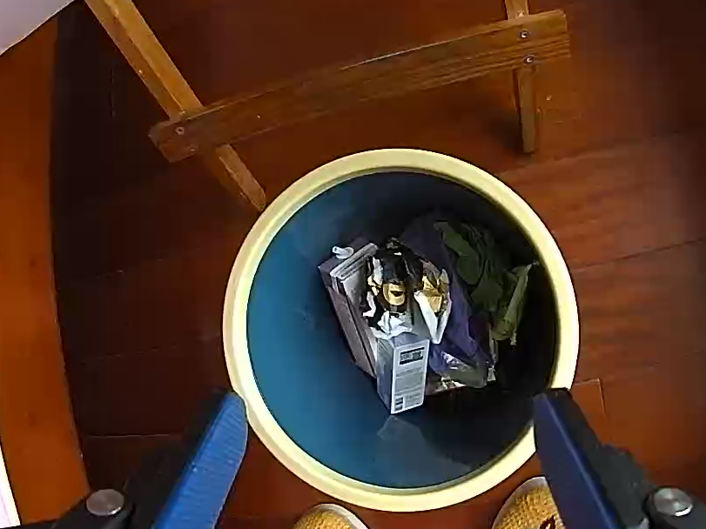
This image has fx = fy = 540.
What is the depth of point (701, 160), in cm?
58.2
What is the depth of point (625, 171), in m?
0.606
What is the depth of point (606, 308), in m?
0.603
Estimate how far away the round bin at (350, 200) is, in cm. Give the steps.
Real span ≈ 26.7 cm
Edges: (313, 485), (483, 171)
Span in the image = √((483 - 313)² + (485 - 171)²) = 357 px
Distance from the camera = focal length · real span / span in the image = 540 · 26.7 / 357 = 40.4 cm
